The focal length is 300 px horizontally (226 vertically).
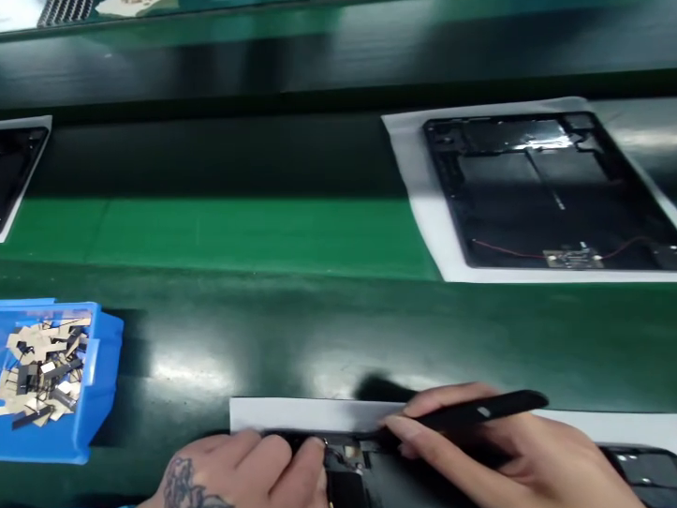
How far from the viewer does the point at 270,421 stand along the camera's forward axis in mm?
212

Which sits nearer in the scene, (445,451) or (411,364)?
(445,451)

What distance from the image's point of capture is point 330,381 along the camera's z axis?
242 millimetres

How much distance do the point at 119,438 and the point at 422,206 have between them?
15.19 inches

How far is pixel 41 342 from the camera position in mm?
175

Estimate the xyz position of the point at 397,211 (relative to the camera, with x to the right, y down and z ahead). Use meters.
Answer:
(0.057, -0.060, 0.396)

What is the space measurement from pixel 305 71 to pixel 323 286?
3.115ft

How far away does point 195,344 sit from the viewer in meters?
0.225

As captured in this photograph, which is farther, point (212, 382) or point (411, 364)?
point (411, 364)

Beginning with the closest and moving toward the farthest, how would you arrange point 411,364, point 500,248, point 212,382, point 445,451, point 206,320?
point 445,451, point 212,382, point 206,320, point 411,364, point 500,248

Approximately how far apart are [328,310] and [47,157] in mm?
466

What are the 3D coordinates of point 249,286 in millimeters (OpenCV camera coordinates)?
(-75, 40, 269)

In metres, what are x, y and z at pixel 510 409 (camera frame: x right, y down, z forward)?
(0.076, 0.100, 0.187)

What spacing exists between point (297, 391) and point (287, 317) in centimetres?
7.6

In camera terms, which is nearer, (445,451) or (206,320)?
(445,451)

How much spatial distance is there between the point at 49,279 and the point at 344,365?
11.61 inches

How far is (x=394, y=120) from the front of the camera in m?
0.423

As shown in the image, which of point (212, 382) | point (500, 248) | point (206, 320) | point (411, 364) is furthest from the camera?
point (500, 248)

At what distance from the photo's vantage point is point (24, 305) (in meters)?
0.144

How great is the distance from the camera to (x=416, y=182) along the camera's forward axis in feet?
1.245

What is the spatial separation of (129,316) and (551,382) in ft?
1.059

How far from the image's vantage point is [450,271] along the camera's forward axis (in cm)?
32.5

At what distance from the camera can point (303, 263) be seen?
303mm
